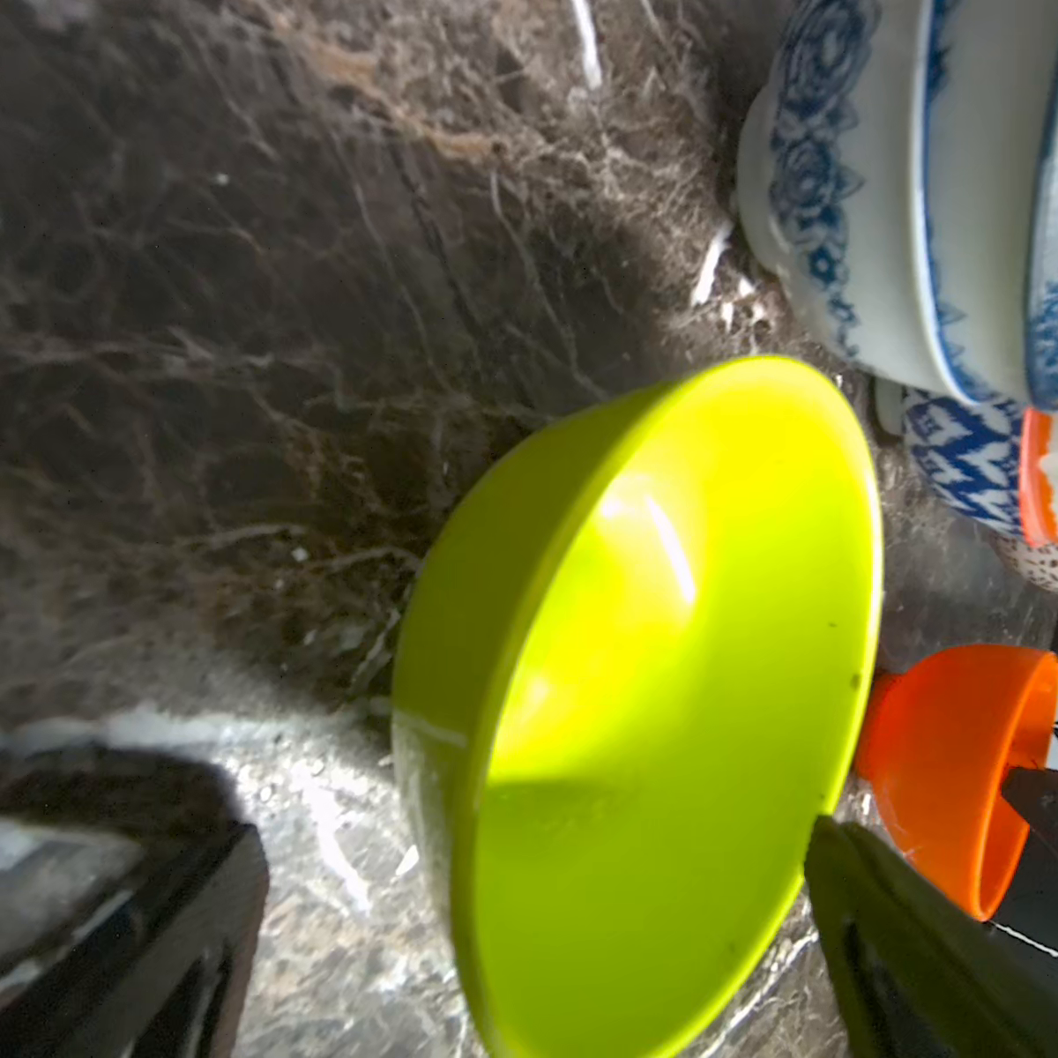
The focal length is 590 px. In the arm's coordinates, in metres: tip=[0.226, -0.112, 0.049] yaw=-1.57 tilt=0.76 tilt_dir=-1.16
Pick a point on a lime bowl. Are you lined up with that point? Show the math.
Lime bowl: at (641, 622)
Spot straight below the gripper: (418, 748)
Gap right in the image ≈ 0.055 m
Gap up in the image ≈ 0.016 m
Image right, in the arm's axes = (cos(yaw), sin(yaw)) = (cos(-1.57), sin(-1.57)) = (0.001, -1.000)
Image up, in the arm's axes = (-sin(yaw), cos(yaw)) = (1.000, 0.001)
Move = gap right * image right + gap up * image up = 0.055 * (0.001, -1.000) + 0.016 * (1.000, 0.001) = (0.016, -0.055) m
Target = tip + move = (0.226, -0.112) + (0.016, -0.055) = (0.242, -0.167) m
Length of the move = sqrt(0.016^2 + (-0.055)^2) = 0.057 m
Lined up (within 0.02 m)? 0.057 >= 0.02, so no
